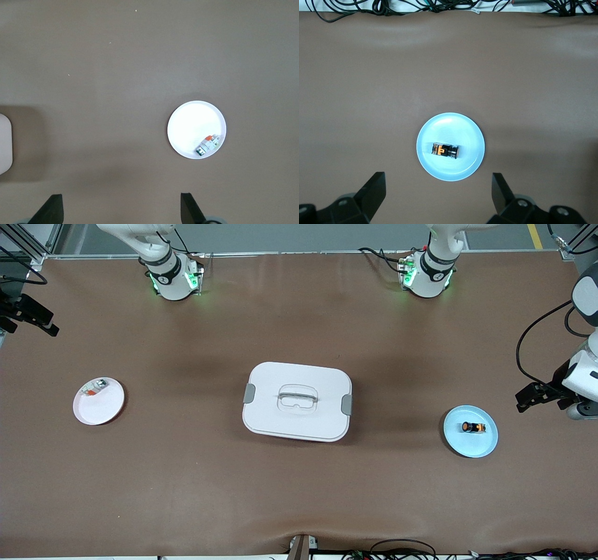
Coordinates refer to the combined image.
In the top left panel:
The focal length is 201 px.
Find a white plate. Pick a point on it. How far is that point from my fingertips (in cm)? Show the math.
Where the fingertips would meet: pixel (121, 197), depth ~ 16.4 cm
White plate: pixel (191, 120), depth ~ 63.9 cm
Ahead = object depth - fingertip depth = 63.9 - 16.4 = 47.5 cm
Right of the fingertips ~ 19.1 cm
Down from the fingertips ~ -7.1 cm
Total distance = sqrt(ahead**2 + right**2 + down**2) = sqrt(47.5**2 + 19.1**2 + (-7.1)**2) = 51.7 cm
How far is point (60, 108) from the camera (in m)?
0.650
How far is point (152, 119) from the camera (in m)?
0.645
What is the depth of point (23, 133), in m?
0.658
